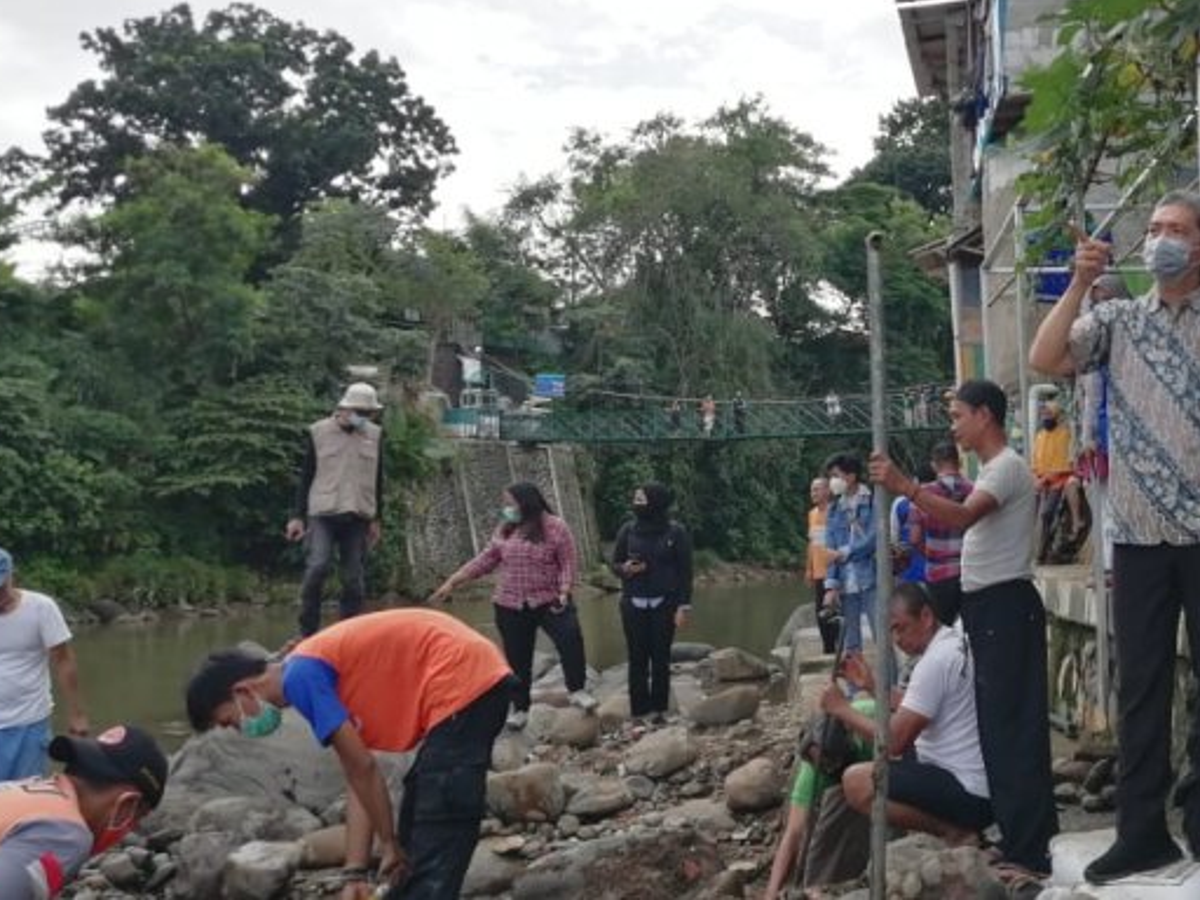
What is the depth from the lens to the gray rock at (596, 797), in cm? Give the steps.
Edges: (565, 811), (632, 790)
True size parallel to the image plane ~ 32.3 cm
Size in pixels = sqrt((632 - 565)**2 + (811 - 790)**2) = 70 px
Focal length ~ 1550 px
Distance from the camera = focal length * true size / size in pixels = 1550 * 32.3 / 70 = 715.2 cm
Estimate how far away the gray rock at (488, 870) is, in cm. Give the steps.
Edges: (492, 847), (463, 899)
True size parallel to the image plane ~ 23.5 cm
Size in pixels = sqrt((492 - 463)**2 + (899 - 847)**2) = 60 px
Distance from the camera = focal length * true size / size in pixels = 1550 * 23.5 / 60 = 607.1 cm
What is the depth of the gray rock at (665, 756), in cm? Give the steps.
Edges: (623, 768), (696, 742)
True size parallel to the image plane ~ 39.7 cm
Size in pixels = sqrt((696 - 623)**2 + (768 - 742)**2) = 77 px
Distance from the camera = focal length * true size / size in pixels = 1550 * 39.7 / 77 = 799.2 cm
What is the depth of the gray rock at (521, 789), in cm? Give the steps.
Edges: (486, 794), (566, 794)
True size parallel to the image plane ~ 35.9 cm
Size in pixels = 566 - 486 = 80 px
Distance from the camera = focal length * true size / size in pixels = 1550 * 35.9 / 80 = 695.6 cm
